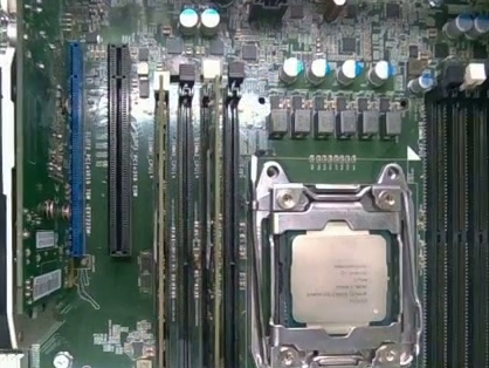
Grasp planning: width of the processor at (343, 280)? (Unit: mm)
approximately 44 millimeters

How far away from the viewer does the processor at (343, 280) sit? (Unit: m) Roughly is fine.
approximately 0.20 meters

